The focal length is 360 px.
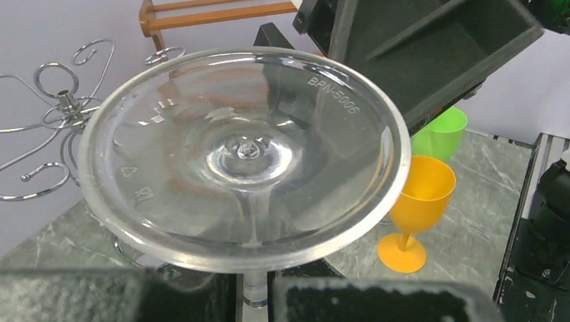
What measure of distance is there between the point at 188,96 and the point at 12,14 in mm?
601

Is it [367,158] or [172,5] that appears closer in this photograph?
[367,158]

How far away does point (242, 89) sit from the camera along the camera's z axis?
92 millimetres

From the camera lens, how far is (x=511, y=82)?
0.745 m

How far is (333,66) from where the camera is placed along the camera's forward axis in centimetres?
9.3

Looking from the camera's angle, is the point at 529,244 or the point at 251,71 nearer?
the point at 251,71

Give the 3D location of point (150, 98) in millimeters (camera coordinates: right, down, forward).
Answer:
(-32, -15, 84)

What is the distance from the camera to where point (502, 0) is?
0.112 m

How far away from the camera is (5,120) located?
1.801ft

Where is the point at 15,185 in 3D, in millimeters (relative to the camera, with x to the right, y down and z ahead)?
(-457, 41, 591)

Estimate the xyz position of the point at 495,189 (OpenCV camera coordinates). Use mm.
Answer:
(383, 52, 660)

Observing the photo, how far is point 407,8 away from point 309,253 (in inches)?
3.77

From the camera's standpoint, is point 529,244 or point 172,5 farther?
point 172,5

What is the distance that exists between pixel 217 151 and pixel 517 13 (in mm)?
101

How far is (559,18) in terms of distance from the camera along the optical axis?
21.2cm

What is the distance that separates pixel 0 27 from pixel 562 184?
813 mm

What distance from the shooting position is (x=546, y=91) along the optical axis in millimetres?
722

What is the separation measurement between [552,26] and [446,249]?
42.5 cm

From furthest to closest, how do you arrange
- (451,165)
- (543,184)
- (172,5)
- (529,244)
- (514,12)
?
(451,165) → (172,5) → (529,244) → (543,184) → (514,12)

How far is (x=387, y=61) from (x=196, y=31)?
0.747 m

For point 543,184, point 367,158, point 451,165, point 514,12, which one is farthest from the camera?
point 451,165

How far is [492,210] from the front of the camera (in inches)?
24.49

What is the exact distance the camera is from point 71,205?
0.682 metres
